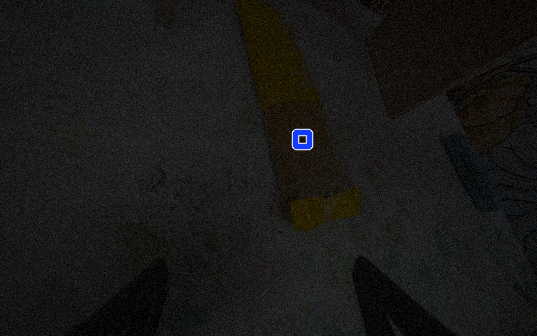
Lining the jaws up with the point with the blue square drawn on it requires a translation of 4 cm to the right and 2 cm up.
